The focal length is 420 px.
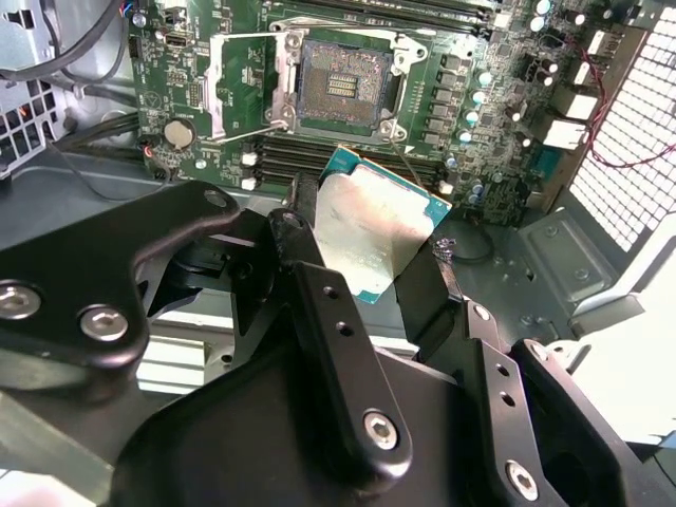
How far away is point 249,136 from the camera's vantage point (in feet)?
1.012

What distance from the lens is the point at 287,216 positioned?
0.380 ft

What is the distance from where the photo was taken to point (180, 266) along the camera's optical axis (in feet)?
0.340

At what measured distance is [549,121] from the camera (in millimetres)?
273

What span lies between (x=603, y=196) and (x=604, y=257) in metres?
0.039

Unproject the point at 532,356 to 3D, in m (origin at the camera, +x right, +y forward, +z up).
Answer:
(0.051, 0.107, -0.027)

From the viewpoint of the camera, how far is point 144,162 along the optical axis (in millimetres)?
337

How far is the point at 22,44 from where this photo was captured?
0.199m

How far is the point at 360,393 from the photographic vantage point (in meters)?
0.067

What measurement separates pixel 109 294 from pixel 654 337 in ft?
0.828

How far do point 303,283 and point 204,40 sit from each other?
0.248m

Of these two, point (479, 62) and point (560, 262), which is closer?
point (560, 262)

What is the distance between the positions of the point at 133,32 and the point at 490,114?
24.7 centimetres

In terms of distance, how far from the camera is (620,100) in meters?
0.247

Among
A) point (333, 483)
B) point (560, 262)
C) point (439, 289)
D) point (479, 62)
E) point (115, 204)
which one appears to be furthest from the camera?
point (115, 204)

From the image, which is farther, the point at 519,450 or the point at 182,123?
the point at 182,123

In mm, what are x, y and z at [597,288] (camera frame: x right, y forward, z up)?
(139, 221, -20)

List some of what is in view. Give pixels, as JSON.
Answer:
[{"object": "cpu cover", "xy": [219, 85]}]
